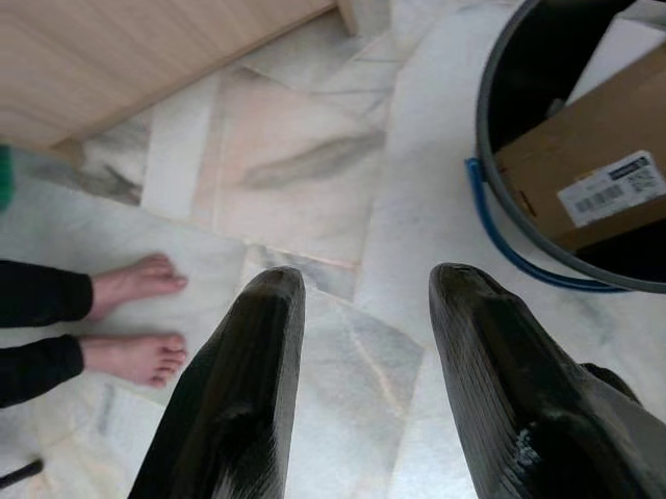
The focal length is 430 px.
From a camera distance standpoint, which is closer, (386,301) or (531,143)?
(531,143)

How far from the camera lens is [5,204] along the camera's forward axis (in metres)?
0.857

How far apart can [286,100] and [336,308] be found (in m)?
0.359

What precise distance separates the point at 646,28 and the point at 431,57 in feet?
1.068

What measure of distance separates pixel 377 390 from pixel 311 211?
29.8 centimetres

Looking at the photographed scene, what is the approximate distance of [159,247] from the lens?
76.3 cm

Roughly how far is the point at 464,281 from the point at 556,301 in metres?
0.580

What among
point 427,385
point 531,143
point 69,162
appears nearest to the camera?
point 531,143

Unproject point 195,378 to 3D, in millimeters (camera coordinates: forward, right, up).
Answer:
(62, -21, -19)

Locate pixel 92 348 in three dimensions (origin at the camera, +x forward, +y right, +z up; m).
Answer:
(0.718, -0.415, -0.169)

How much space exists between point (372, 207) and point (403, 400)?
0.298 meters

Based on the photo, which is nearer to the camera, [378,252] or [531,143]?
[531,143]

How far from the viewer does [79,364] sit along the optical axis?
70.7 cm

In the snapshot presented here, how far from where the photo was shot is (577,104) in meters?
0.442

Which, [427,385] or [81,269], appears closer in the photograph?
[427,385]

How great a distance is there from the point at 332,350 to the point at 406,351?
11.4 centimetres

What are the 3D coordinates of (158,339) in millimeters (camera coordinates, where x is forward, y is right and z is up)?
(730, -306, -155)

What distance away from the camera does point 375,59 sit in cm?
68.3

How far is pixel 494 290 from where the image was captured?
80mm

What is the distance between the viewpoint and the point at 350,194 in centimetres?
67.5

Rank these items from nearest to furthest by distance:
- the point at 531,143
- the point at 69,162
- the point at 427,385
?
the point at 531,143, the point at 427,385, the point at 69,162

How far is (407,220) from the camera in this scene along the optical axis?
2.132ft

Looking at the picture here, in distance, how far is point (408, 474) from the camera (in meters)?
0.618
